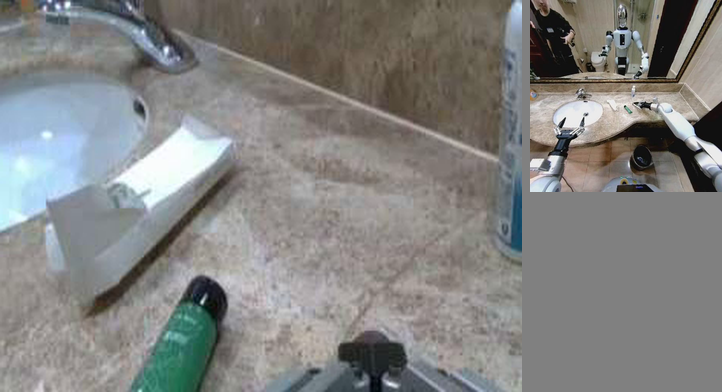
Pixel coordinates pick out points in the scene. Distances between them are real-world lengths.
- Report the point-to-point distance between the point at (337, 72) and the point at (487, 238).
- About 23.9 centimeters.
- Depth of the point at (487, 238) from the viewer?
- About 29.6 centimeters.
- Would you say the point at (463, 314) lies more than 40 centimeters from where the camera is?
- No.
- Tell me how far it is between the point at (463, 314) and the point at (377, 265).
- About 5.9 centimeters.
